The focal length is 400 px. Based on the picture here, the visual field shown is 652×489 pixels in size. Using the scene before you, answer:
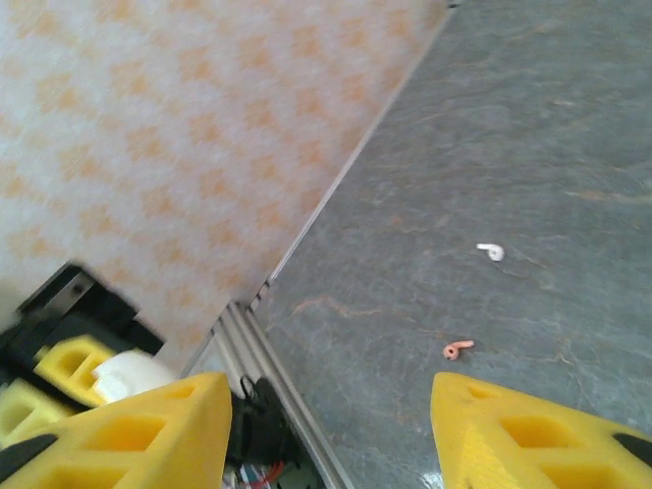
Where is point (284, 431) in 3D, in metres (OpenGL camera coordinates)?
(-0.060, -0.252, -0.526)

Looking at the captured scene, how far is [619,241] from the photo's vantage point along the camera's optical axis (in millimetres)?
356

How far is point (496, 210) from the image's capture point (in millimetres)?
458

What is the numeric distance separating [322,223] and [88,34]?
0.426 meters

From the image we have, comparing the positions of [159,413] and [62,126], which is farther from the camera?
[62,126]

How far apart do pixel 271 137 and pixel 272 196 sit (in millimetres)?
110

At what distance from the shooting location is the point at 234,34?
60.9cm

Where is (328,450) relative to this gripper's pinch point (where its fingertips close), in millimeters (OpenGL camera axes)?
(-2, -220, -389)

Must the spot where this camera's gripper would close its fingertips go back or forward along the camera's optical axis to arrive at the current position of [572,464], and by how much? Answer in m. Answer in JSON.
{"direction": "back", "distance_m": 0.036}

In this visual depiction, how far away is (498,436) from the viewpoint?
63 millimetres

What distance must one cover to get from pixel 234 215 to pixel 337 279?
0.819 ft

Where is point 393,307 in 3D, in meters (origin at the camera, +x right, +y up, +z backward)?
(0.081, -0.083, -0.505)

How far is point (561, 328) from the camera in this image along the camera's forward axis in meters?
0.360

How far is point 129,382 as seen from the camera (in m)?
0.136

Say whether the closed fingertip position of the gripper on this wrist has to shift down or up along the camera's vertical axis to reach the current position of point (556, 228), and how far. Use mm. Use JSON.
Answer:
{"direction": "up", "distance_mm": 48}

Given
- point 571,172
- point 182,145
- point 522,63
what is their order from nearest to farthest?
1. point 571,172
2. point 522,63
3. point 182,145

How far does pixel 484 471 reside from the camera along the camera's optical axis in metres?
0.064

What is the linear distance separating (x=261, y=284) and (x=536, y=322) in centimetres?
52.6

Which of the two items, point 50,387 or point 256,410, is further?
point 256,410

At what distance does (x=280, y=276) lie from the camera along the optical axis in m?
0.710

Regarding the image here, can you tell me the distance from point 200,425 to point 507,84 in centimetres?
57.3

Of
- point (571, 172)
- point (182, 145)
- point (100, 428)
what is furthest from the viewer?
point (182, 145)

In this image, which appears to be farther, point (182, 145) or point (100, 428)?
point (182, 145)

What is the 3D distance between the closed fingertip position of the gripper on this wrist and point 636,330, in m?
0.340

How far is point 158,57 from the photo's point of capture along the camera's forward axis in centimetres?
57.3

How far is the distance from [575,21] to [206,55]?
19.87 inches

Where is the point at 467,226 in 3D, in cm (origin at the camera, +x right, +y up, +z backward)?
(16.4, 1.7, -47.7)
